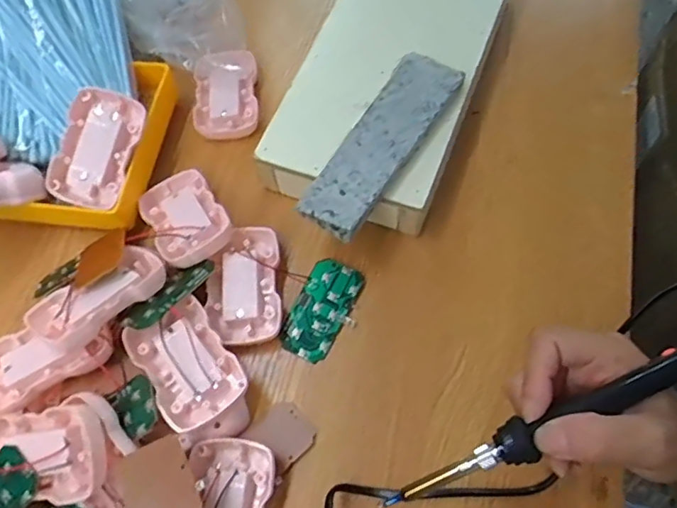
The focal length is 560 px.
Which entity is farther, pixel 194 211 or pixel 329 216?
pixel 194 211

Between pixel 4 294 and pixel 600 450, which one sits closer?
pixel 600 450

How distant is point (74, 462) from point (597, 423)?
0.29m

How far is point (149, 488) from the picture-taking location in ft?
1.06

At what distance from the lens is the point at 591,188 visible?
428 millimetres

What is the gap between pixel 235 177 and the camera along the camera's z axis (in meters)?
0.47

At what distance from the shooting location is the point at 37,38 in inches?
17.11

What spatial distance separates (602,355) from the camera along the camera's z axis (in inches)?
11.03

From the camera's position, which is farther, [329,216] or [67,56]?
[67,56]

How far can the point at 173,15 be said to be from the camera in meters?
0.50

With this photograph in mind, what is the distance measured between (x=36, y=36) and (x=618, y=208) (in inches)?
18.37

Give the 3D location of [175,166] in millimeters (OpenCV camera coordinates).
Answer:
(-140, -75, 477)

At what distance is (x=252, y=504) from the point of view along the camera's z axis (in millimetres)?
343

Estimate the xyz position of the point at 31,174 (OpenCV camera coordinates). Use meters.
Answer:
(-0.232, -0.060, 0.420)

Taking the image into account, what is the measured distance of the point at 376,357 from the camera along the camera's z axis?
39.5cm

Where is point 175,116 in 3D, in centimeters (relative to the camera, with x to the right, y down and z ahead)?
(-14.3, -12.1, 48.8)

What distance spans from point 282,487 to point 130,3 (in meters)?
0.42

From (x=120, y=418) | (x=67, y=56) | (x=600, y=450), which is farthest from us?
(x=67, y=56)

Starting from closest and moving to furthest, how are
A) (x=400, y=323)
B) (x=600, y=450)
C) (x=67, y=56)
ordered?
(x=600, y=450)
(x=400, y=323)
(x=67, y=56)

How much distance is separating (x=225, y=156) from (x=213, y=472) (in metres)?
0.26

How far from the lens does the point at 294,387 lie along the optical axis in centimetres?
38.7

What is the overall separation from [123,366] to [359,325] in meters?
0.16

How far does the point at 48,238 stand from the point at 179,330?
16.5 cm
